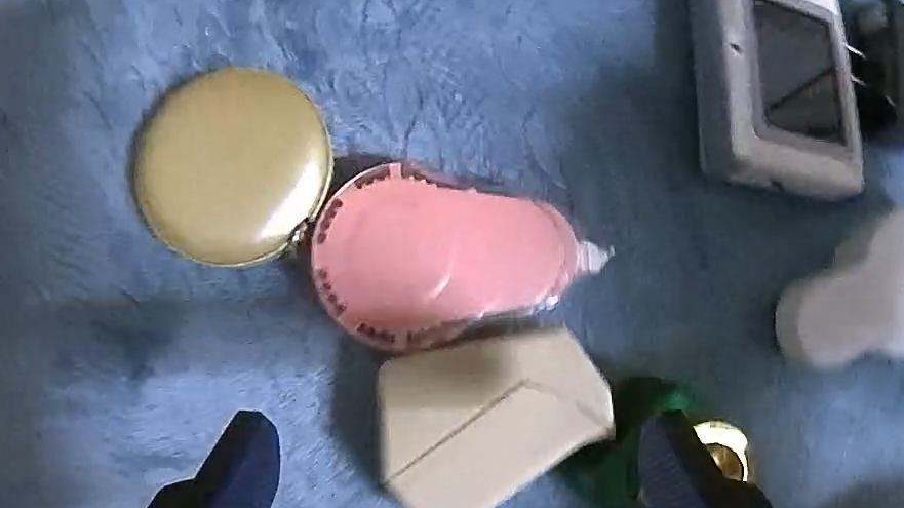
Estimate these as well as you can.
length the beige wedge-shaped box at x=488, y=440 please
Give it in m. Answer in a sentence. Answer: Physically, the beige wedge-shaped box at x=488, y=440 is about 0.06 meters in length.
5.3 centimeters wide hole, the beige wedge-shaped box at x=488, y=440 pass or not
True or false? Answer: true
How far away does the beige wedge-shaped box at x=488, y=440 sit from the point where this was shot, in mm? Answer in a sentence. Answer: From the viewpoint of this photo, the beige wedge-shaped box at x=488, y=440 is 146 millimeters away.
